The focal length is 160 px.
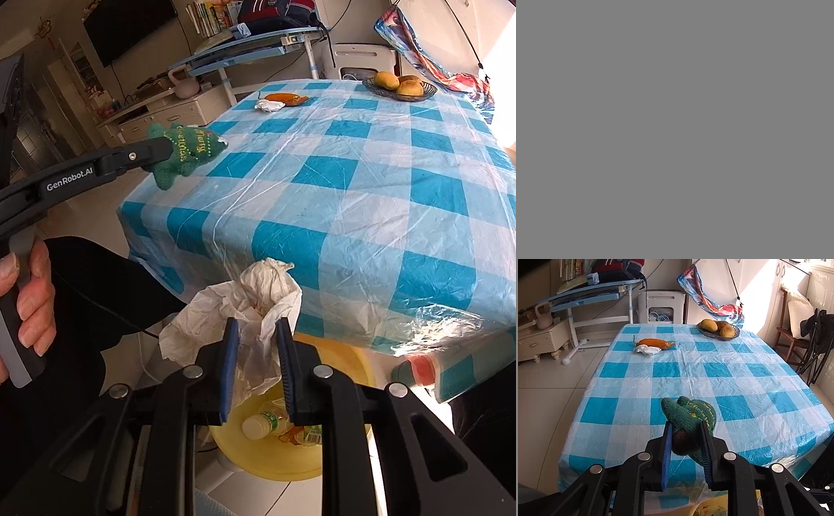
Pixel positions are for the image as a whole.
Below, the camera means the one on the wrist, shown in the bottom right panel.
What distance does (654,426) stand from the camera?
216 millimetres

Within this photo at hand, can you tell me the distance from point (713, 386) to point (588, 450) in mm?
236

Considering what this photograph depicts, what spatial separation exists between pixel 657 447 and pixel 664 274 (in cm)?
145.1

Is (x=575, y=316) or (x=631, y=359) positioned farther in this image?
(x=575, y=316)

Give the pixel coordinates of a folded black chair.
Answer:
(819,342)

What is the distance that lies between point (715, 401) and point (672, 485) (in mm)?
152

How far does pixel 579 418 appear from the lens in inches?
8.36

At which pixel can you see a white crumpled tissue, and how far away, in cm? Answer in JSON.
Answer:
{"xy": [647, 350], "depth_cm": 35.7}

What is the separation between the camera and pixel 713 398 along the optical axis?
10.50 inches

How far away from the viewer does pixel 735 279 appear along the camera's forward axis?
38.27 inches

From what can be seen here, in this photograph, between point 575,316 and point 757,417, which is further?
point 575,316

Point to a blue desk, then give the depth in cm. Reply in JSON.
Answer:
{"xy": [592, 293], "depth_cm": 83.8}

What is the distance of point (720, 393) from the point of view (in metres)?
0.28

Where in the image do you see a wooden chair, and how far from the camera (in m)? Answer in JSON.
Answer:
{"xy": [794, 340], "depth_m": 0.995}

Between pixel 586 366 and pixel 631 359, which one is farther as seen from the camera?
pixel 586 366

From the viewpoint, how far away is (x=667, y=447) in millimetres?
89

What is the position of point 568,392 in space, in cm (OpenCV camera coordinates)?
(-70.2, 3.3, 87.0)

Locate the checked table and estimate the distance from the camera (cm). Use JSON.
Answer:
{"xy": [711, 373], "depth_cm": 32.4}

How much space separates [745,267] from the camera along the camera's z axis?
0.90 metres

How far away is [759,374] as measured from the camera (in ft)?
1.07

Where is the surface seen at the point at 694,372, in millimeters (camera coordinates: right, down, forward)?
(37, -31, 323)

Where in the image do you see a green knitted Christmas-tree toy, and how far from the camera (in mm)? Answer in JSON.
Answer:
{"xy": [690, 417], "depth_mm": 120}

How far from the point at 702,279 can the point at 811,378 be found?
1.26 m
